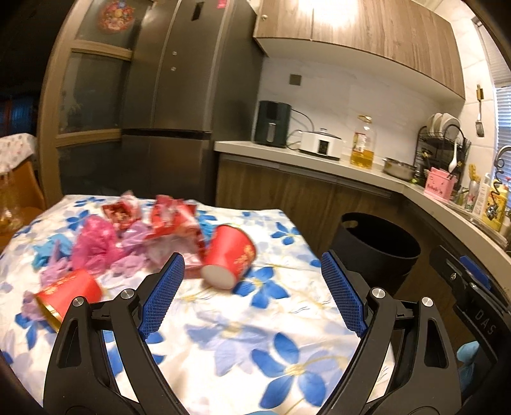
Prompt: Is the tipped red paper cup under 10 cm across? Answer yes or no.
Response: Yes.

Prompt: With the black bin at pixel (377,252) as the fixed target, is the tall fridge at pixel (179,96) moved down or up in the image?
Response: Down.

Prompt: relative to the tipped red paper cup, is the black bin at pixel (377,252) left or right in the picture?
Response: Right.

Prompt: Which way along the image's horizontal axis does the black bin at pixel (377,252) need to go to meet the tall fridge at pixel (179,96)? Reply with left or right.
Response: Left.

Prompt: Relative to the tall fridge at pixel (179,96), is the tipped red paper cup farther from or closer to the camera?
Response: Closer.

